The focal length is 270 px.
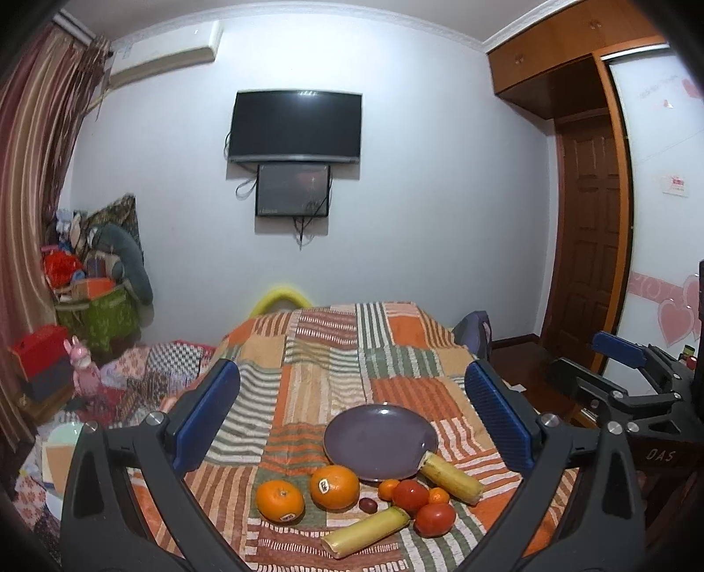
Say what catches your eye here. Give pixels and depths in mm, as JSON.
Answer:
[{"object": "patchwork blanket", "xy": [335, 351], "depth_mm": 698}, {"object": "purple plate", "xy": [373, 435], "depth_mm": 424}]

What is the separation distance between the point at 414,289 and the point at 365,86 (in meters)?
1.316

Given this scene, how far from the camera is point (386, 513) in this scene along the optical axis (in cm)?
23.9

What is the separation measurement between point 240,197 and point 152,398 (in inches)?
43.52

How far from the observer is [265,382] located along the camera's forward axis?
55.2 cm

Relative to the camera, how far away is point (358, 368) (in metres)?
0.660

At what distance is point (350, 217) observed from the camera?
1.497 metres

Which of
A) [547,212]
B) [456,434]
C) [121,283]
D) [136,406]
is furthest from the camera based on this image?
[547,212]

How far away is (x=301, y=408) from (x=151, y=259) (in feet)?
4.725

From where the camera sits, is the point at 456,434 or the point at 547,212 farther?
the point at 547,212

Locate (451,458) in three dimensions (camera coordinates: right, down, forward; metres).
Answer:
(0.162, 0.287, 0.357)

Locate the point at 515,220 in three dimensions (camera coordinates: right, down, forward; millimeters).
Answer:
(1221, -477, 1728)

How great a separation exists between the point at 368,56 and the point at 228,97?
901mm

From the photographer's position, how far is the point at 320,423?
446mm

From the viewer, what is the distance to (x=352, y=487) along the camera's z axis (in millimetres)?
275

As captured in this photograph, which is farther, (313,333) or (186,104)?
(186,104)

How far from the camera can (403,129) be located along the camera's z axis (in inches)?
56.24

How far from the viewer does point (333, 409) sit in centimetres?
48.2
